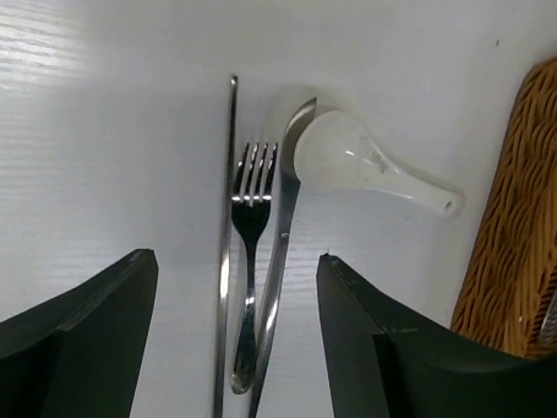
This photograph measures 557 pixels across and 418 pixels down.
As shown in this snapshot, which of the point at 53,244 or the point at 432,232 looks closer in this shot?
the point at 53,244

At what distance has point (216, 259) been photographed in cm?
27.2

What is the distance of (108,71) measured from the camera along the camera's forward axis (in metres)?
0.222

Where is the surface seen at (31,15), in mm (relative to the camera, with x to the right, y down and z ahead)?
(-109, -85, 204)

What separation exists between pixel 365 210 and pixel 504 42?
12.8 cm

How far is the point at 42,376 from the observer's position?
7.1 cm

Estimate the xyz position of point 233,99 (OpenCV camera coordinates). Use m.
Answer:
(-0.023, -0.056, 0.245)

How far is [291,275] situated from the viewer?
0.958ft

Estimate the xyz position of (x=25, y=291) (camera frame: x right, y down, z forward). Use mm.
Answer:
(-131, 43, 241)

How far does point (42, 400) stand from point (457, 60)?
0.277 metres

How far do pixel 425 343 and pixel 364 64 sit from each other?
211 mm

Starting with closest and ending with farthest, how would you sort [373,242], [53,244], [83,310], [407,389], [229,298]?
[407,389]
[83,310]
[53,244]
[229,298]
[373,242]

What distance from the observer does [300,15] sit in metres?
0.243

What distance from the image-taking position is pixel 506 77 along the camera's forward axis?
0.974 feet

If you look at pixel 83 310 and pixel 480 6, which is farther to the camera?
pixel 480 6

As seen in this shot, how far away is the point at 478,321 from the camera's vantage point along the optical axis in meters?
0.326

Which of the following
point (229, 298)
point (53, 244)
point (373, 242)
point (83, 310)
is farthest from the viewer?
point (373, 242)

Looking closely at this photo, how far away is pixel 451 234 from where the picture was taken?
323mm

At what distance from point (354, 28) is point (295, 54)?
0.035 meters

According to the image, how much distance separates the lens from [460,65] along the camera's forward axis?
0.283m

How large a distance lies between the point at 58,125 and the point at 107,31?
1.96 inches

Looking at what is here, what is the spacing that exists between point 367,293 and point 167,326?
0.635 ft

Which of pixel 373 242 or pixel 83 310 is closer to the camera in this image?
pixel 83 310
